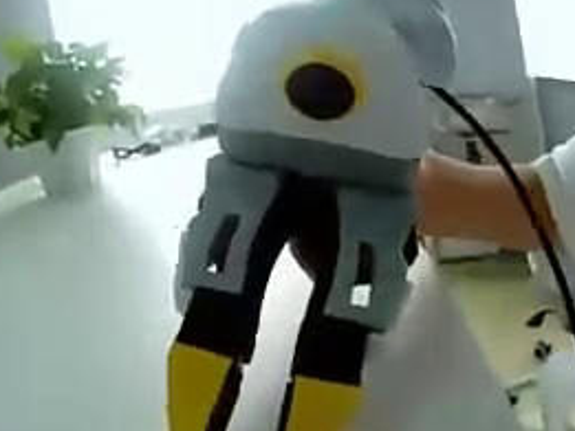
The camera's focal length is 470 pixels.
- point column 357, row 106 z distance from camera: 15.1 cm.
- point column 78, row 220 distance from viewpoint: 59.8 cm.
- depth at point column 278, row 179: 18.1 cm.
